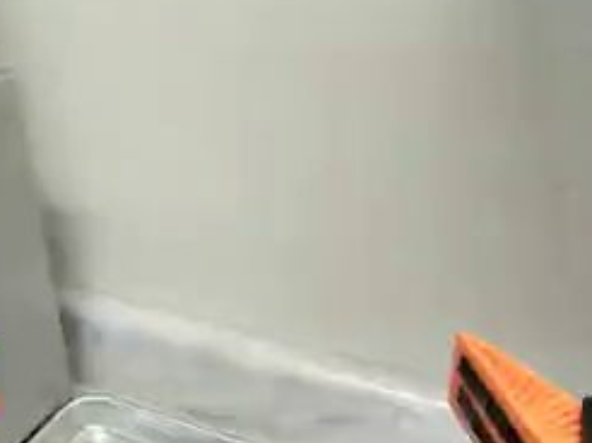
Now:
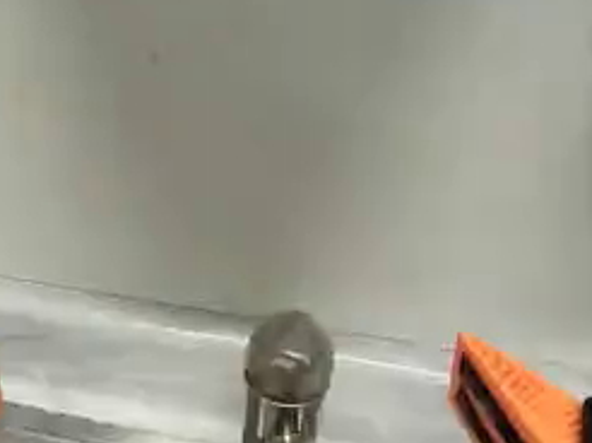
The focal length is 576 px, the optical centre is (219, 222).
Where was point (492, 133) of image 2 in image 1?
out of view
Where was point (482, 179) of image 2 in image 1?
out of view
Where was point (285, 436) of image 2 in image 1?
out of view
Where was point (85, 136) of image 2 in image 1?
[495, 209]
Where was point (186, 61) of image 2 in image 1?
out of view
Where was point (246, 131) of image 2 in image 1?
out of view
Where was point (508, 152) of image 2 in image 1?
out of view
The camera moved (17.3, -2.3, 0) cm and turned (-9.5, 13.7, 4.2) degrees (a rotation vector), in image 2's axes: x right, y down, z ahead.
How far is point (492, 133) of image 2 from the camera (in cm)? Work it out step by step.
Same point in image 1: out of view, so can't triangulate
Estimated depth ≈ 33.4 cm
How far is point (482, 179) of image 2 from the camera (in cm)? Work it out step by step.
Same point in image 1: out of view, so can't triangulate
Estimated depth ≈ 35.1 cm
